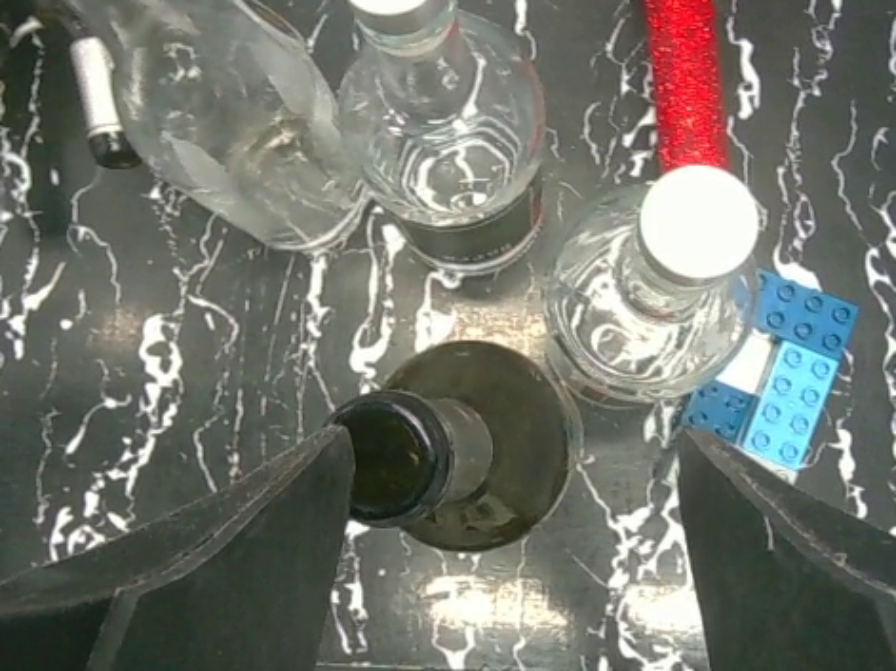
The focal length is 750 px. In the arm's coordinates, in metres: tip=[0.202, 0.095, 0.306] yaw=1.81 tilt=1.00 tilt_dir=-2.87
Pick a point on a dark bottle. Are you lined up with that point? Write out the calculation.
Dark bottle: pixel (432, 478)
Going straight down, the gripper lands at: (530, 449)
Offset right in the picture: about -0.019 m
Offset up in the picture: about -0.007 m
Picture right, in the arm's axes = (cos(yaw), sin(yaw)) = (cos(1.81), sin(1.81)) = (-0.237, 0.972)
Picture up, in the arm's axes = (-sin(yaw), cos(yaw)) = (-0.972, -0.237)
Move = offset right * picture right + offset up * picture up = -0.019 * (-0.237, 0.972) + (-0.007) * (-0.972, -0.237) = (0.011, -0.017) m
Goal = tip + move = (0.202, 0.095) + (0.011, -0.017) = (0.213, 0.078) m
Distance to move = sqrt(0.011^2 + (-0.017)^2) = 0.02025 m
Lined up (within 0.02 m)? 0.02025 >= 0.02, so no
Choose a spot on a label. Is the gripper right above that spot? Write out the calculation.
Label: pixel (487, 240)
Going straight down, the gripper lands at: (530, 449)
Offset right in the picture: about -0.027 m
Offset up in the picture: about 0.106 m
Picture right, in the arm's axes = (cos(yaw), sin(yaw)) = (cos(1.81), sin(1.81)) = (-0.237, 0.972)
Picture up, in the arm's axes = (-sin(yaw), cos(yaw)) = (-0.972, -0.237)
Move = offset right * picture right + offset up * picture up = -0.027 * (-0.237, 0.972) + 0.106 * (-0.972, -0.237) = (-0.097, -0.051) m
Goal = tip + move = (0.202, 0.095) + (-0.097, -0.051) = (0.105, 0.044) m
Distance to move = sqrt((-0.097)^2 + (-0.051)^2) = 0.110 m
Lined up (within 0.02 m)? 0.110 >= 0.02, so no
